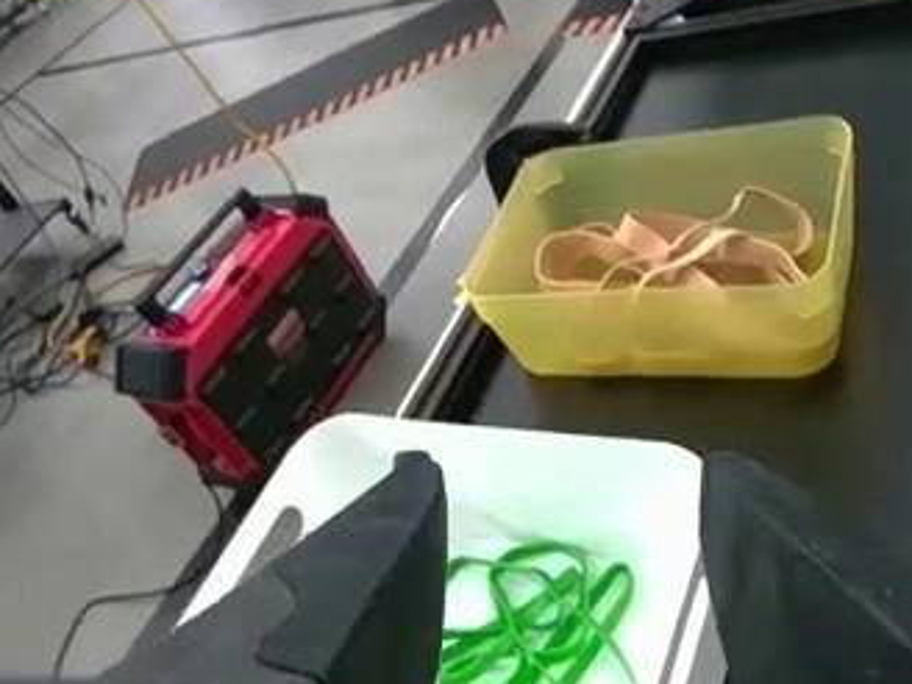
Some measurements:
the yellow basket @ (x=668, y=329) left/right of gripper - right
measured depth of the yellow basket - 433 millimeters
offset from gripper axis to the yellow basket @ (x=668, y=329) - right: 72 millimeters, down: 90 millimeters
